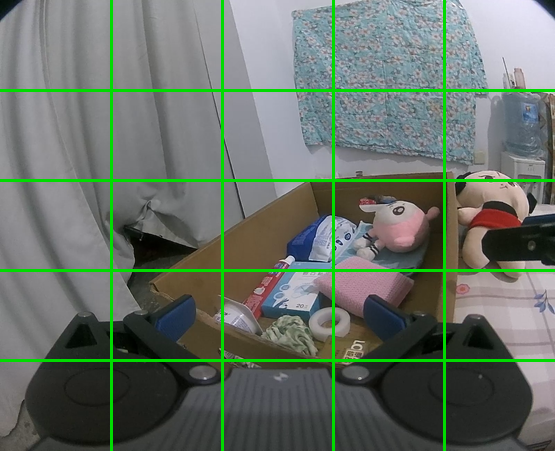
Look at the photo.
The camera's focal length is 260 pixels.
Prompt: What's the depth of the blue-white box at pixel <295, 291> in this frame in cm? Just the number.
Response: 35.5

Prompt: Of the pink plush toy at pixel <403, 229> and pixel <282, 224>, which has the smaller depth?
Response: pink plush toy at pixel <403, 229>

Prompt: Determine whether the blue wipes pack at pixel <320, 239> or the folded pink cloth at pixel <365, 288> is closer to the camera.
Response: folded pink cloth

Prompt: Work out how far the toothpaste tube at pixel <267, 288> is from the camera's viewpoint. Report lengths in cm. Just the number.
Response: 38.3

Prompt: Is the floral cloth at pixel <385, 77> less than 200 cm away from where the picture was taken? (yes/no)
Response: Yes.

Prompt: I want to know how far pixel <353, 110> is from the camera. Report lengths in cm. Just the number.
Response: 155.9

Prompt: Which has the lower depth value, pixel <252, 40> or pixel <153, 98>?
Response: pixel <153, 98>

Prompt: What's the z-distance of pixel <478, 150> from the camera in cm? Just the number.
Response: 130.6

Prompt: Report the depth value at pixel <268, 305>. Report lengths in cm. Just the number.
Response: 34.2

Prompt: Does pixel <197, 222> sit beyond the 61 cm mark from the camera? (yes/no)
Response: Yes.

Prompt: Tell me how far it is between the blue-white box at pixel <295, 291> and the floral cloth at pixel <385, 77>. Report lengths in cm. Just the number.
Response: 171.2

